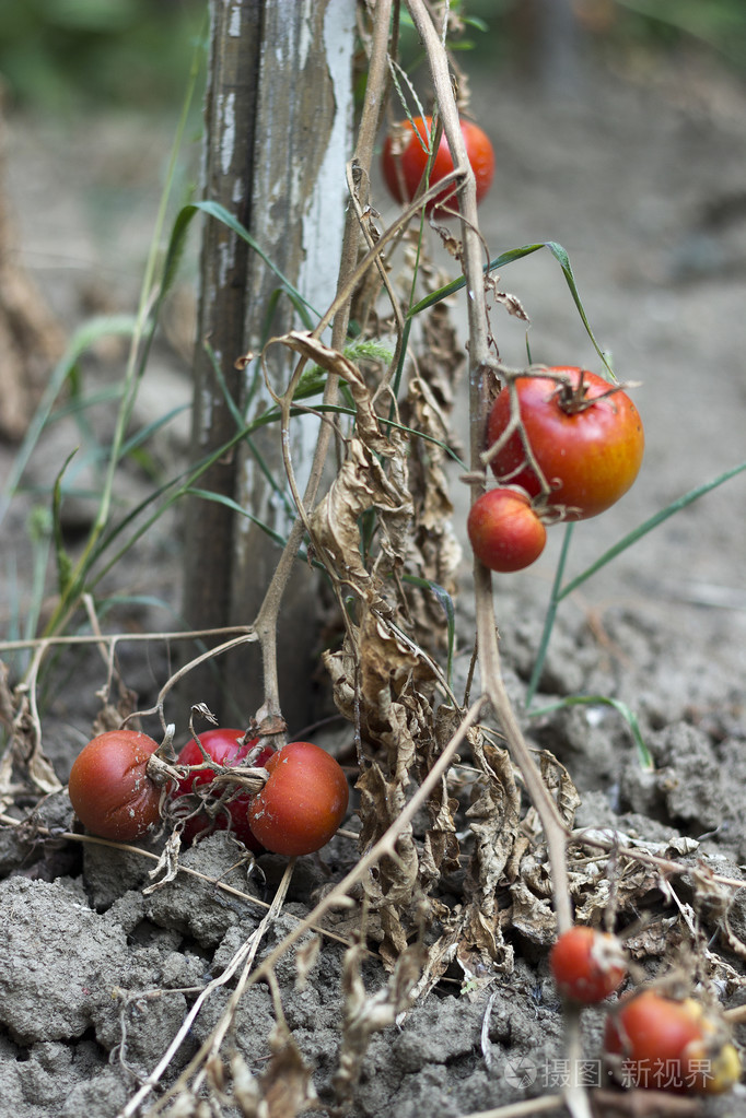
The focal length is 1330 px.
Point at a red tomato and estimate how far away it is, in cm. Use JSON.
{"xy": [570, 440], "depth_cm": 47.9}
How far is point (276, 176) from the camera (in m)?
0.621
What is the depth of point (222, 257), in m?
0.650
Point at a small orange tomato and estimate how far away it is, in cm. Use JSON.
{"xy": [299, 800], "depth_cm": 52.6}
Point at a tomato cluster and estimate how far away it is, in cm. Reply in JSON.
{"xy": [249, 814], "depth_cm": 54.1}
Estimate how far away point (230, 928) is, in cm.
54.8
